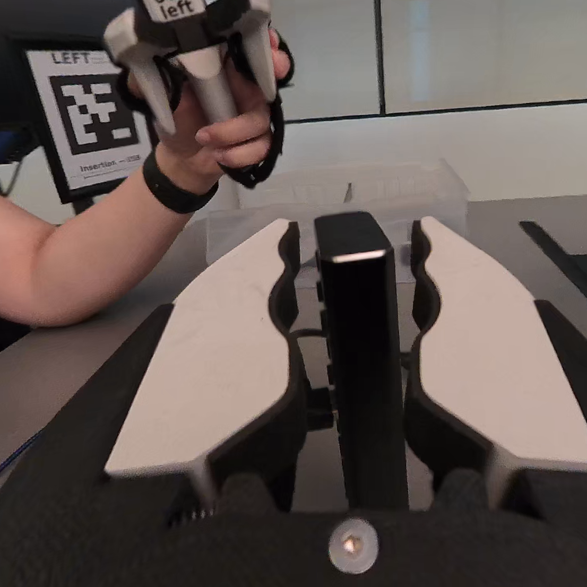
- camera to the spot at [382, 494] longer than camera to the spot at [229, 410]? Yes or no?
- yes
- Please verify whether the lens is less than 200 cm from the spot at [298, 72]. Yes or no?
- no
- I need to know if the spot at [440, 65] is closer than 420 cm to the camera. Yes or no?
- yes
